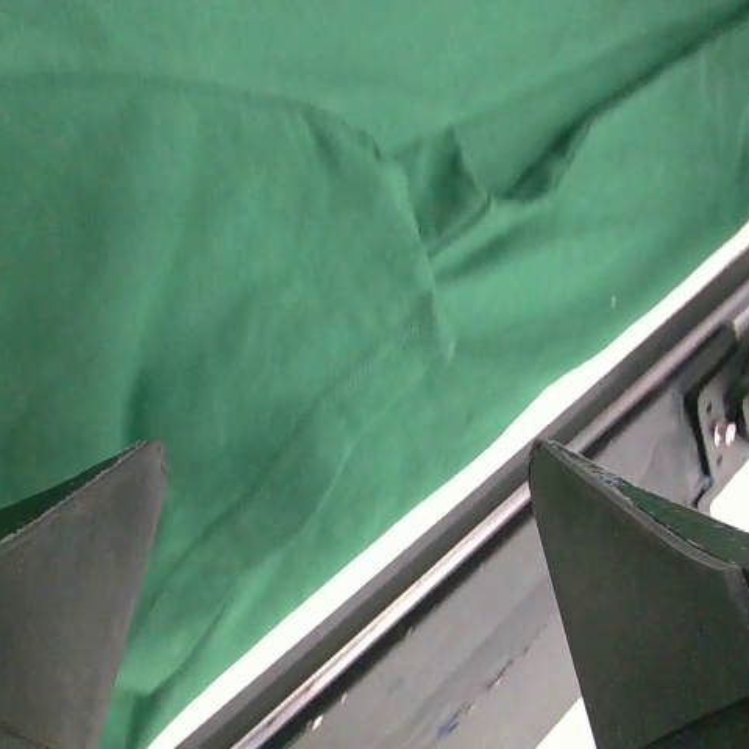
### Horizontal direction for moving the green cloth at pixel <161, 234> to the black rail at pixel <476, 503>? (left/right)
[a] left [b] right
[b]

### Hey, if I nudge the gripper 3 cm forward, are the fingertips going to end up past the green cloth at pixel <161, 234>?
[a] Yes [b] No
[b]

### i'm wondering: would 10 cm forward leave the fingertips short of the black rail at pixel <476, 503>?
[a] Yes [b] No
[b]

